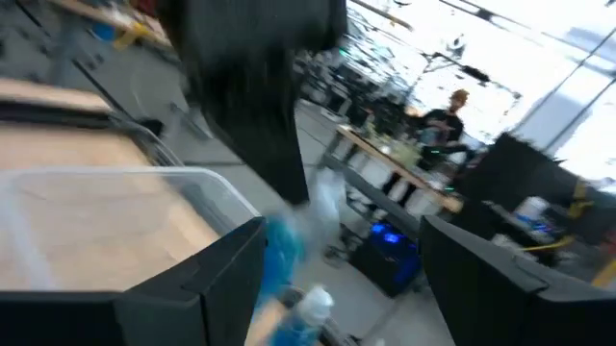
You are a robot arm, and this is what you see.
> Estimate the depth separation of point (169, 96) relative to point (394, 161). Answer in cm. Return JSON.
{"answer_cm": 97}
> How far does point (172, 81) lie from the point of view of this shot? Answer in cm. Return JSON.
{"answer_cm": 397}
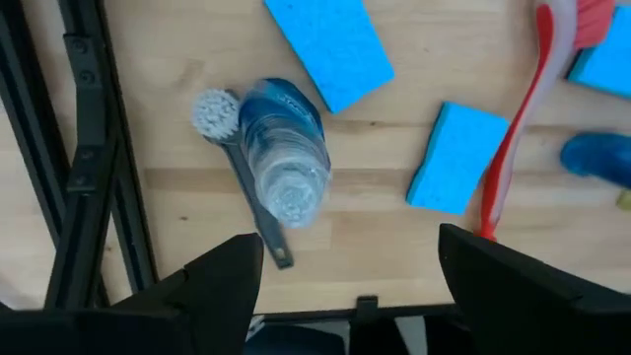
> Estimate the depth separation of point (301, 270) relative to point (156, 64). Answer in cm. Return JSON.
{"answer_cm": 11}
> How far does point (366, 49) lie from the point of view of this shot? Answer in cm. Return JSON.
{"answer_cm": 25}
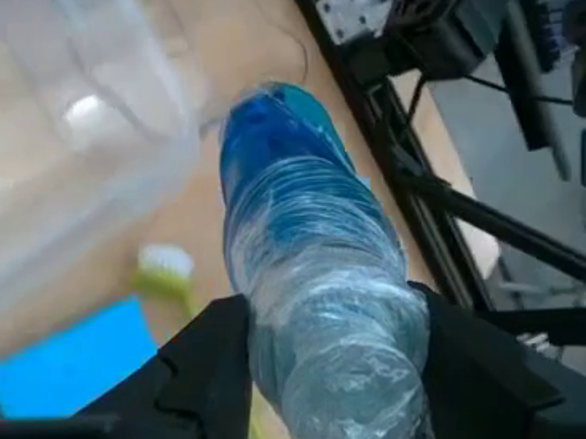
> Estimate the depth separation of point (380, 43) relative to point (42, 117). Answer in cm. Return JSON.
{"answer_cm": 20}
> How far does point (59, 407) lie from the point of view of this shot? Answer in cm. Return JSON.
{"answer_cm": 31}
